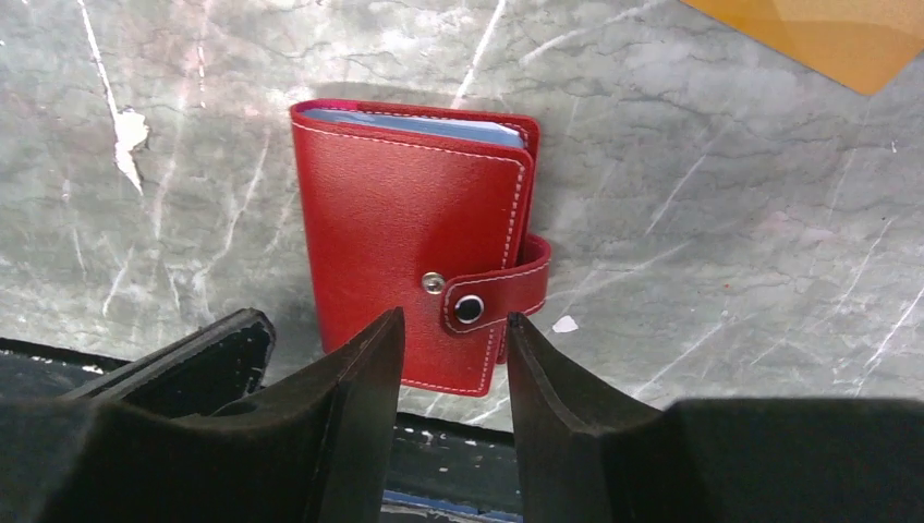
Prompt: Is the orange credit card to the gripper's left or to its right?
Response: right

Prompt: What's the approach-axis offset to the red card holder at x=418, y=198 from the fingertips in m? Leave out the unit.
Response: 0.027

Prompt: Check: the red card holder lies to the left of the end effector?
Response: yes

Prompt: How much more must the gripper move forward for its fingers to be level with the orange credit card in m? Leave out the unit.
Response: 0.042

